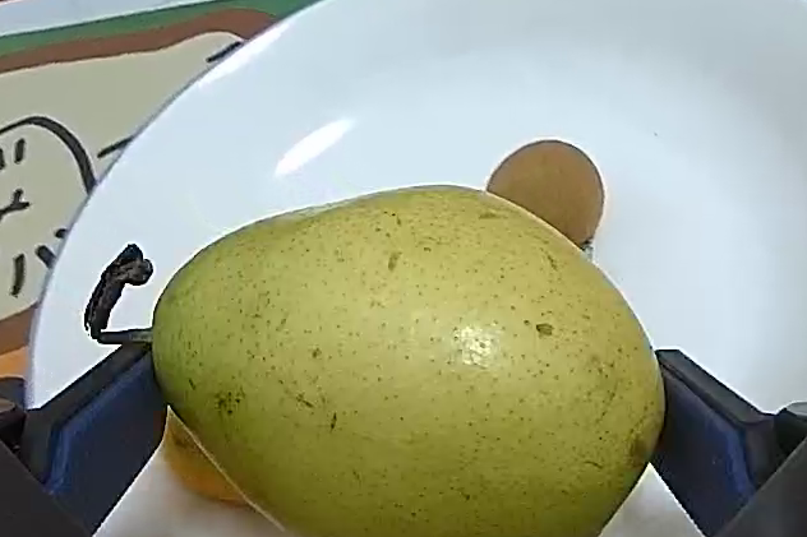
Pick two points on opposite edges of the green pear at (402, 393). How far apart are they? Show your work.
Physical size ≈ 6.1 cm
Endpoints: (197, 439), (645, 339)
Size in the image = √((645 − 197)² + (439 − 339)²) = 459 px
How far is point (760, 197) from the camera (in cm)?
20.9
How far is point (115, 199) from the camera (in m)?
0.25
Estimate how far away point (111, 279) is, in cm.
23.0
